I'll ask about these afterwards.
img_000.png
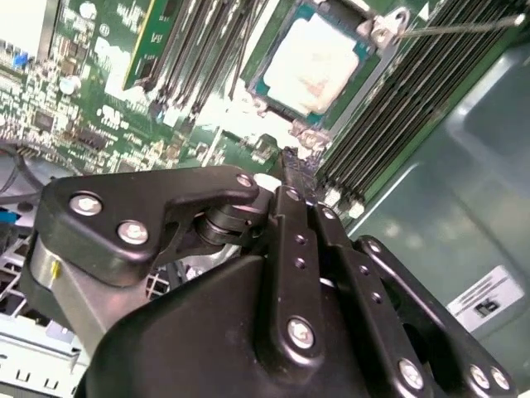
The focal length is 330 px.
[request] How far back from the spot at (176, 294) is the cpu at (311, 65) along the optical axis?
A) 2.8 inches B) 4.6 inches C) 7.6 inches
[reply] B
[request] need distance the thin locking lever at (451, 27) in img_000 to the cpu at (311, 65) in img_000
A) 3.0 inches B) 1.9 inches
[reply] A
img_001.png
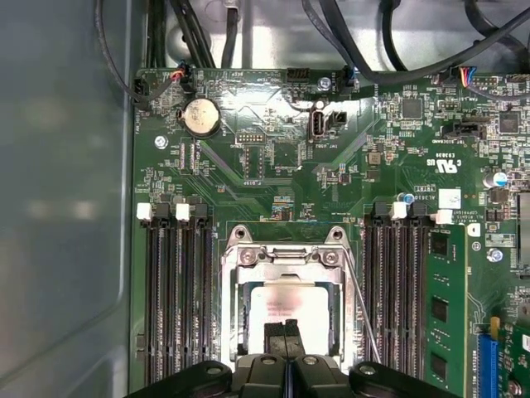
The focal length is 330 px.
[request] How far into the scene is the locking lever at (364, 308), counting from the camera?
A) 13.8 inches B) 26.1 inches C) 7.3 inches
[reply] C
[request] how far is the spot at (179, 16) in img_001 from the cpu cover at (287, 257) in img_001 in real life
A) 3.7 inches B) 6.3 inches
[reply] B
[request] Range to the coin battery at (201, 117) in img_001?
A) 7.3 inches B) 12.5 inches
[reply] A
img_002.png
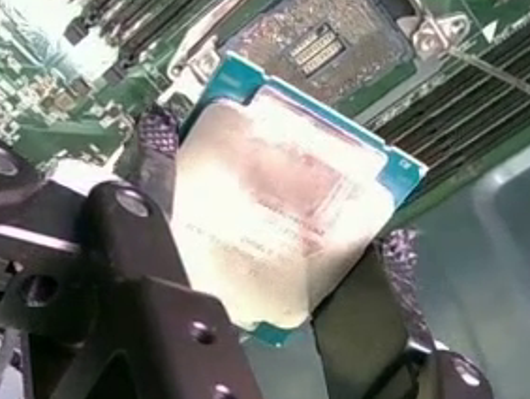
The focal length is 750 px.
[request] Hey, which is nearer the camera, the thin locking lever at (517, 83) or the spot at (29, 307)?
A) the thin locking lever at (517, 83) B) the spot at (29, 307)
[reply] B
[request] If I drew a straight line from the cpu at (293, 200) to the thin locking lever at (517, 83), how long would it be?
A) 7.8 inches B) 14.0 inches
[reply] A
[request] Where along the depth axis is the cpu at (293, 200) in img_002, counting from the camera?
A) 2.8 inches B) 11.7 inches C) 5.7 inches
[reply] C
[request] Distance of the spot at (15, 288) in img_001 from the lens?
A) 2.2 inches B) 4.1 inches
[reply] B
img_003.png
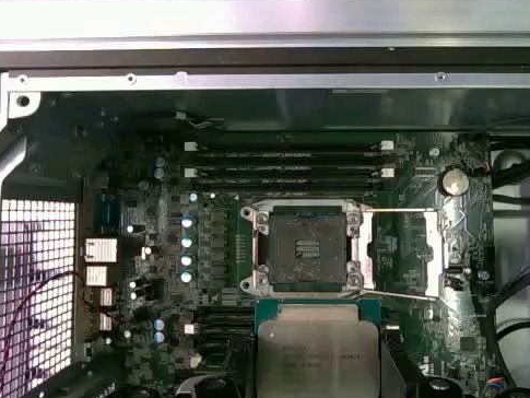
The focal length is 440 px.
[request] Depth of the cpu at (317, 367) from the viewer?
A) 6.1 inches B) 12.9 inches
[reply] A
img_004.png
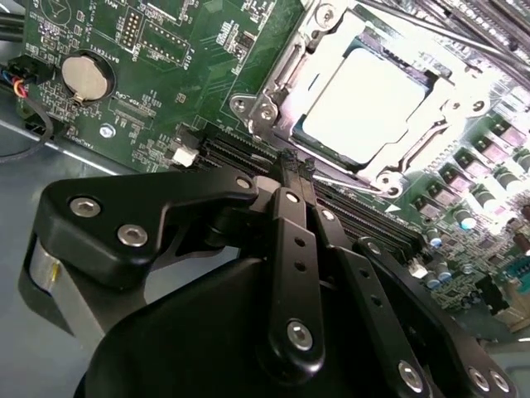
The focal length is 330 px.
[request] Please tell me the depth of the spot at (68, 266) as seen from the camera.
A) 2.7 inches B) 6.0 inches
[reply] A
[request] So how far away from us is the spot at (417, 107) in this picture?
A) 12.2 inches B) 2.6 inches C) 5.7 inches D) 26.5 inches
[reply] C
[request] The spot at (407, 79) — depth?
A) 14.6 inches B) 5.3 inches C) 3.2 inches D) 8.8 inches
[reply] B
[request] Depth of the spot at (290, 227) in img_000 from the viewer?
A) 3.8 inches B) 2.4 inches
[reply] A
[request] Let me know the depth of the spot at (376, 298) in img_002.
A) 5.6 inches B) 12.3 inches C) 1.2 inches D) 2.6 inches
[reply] A
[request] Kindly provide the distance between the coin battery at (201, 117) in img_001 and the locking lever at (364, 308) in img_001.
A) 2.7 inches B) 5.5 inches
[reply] B
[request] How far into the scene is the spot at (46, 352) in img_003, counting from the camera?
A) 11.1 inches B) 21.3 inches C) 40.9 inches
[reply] A
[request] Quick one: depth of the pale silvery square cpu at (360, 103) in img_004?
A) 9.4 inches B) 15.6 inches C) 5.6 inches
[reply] C
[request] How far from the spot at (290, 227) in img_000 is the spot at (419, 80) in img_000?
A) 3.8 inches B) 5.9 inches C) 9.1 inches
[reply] B
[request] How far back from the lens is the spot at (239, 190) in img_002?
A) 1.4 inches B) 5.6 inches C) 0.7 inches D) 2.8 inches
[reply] B
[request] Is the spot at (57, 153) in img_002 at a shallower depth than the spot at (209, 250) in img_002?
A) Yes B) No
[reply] B
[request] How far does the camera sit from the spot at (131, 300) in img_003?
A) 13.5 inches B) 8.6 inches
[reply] A
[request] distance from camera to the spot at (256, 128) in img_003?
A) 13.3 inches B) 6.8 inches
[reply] A
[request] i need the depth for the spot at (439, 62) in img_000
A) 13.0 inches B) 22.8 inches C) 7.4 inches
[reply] C
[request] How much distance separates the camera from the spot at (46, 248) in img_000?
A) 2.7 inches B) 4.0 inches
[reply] A
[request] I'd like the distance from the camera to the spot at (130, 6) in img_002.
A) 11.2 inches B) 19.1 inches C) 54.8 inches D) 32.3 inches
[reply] A
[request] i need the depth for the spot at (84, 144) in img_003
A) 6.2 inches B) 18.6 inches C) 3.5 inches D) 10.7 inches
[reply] D
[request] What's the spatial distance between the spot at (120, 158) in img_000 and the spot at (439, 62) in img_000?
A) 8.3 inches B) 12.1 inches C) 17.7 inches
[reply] A
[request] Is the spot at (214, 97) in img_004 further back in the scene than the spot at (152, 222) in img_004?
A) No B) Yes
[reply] B
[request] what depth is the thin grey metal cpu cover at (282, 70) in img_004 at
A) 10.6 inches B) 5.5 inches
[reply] B
